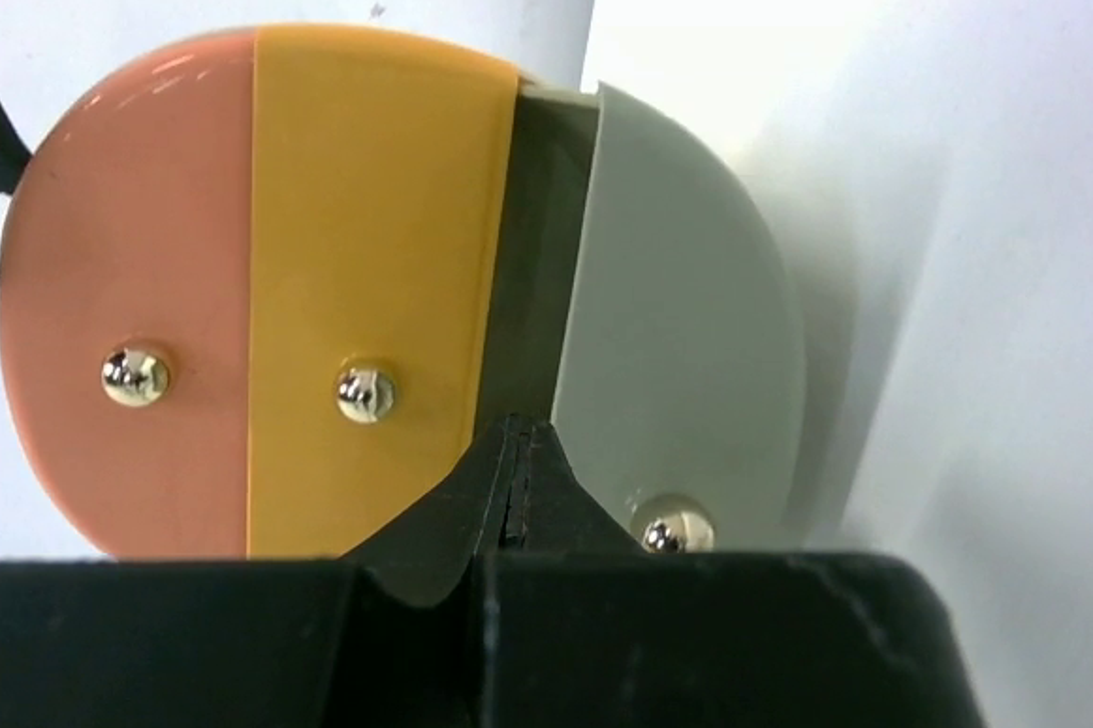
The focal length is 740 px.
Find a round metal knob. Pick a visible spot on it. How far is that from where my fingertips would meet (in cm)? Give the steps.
Where the fingertips would meet: at (517, 435), depth ≈ 14.9 cm
Round metal knob: at (136, 379), depth ≈ 24.2 cm
Forward = object depth - fingertip depth = 24.2 - 14.9 = 9.3 cm
Right of the fingertips ≈ -13.0 cm
Down from the fingertips ≈ -0.7 cm
Distance = √(forward² + right² + down²) = √(9.3² + (-13.0)² + (-0.7)²) = 16.0 cm
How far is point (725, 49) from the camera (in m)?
0.305
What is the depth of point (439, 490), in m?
0.104
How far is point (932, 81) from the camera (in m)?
0.192
